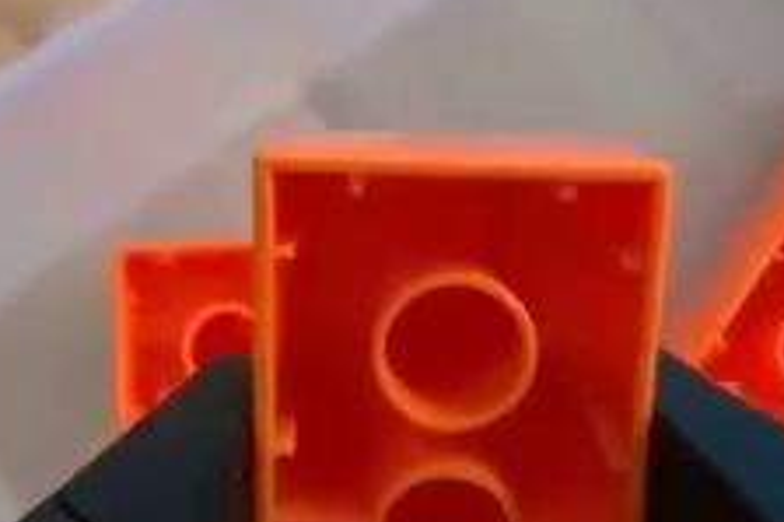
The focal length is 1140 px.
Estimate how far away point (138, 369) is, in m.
0.16
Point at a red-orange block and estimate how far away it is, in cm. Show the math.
Location: (463, 264)
Endpoints: (258, 483), (640, 485)
Size in the image = sqrt((640 - 258)^2 + (485 - 483)^2) = 382 px
True size: about 2.9 cm
Distance from the camera = focal length * true size / size in the image = 1140 * 2.9 / 382 = 8.7 cm
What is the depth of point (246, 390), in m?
0.10
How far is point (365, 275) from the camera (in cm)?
8.5
